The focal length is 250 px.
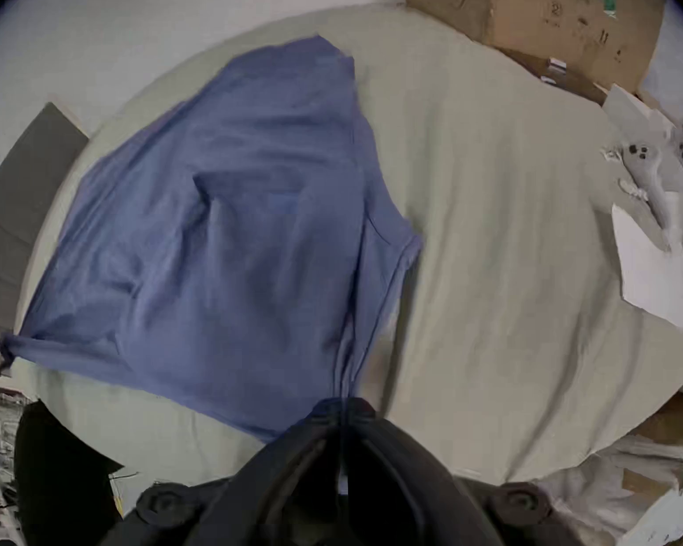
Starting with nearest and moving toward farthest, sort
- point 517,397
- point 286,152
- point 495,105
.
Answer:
point 517,397, point 286,152, point 495,105

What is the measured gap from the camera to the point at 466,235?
150 mm

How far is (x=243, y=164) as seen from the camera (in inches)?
7.19

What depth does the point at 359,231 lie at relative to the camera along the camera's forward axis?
16.0 centimetres

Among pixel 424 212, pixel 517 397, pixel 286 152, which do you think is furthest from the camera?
pixel 286 152

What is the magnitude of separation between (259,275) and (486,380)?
156 millimetres

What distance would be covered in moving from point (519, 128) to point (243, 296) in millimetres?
294

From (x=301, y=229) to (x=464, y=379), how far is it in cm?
13.8

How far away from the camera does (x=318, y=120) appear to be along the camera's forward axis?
19.5 cm

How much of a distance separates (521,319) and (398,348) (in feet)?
0.260

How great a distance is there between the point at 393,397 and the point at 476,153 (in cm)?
19.6

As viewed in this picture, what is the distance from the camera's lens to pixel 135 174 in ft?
0.663

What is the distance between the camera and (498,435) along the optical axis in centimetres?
10.4

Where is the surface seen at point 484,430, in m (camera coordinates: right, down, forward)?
(0.082, 0.087, 0.107)

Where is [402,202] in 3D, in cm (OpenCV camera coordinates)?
(4.2, -4.9, 16.7)

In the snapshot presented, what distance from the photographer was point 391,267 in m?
0.147

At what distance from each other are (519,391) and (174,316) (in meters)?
0.241

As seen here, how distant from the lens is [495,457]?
100 mm

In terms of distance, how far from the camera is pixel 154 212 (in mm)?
183

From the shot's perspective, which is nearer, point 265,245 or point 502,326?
point 502,326

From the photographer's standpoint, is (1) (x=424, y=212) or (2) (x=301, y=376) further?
(1) (x=424, y=212)

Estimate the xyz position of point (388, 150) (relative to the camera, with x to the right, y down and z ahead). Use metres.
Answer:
(0.038, -0.100, 0.188)

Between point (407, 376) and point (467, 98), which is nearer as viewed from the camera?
point (407, 376)
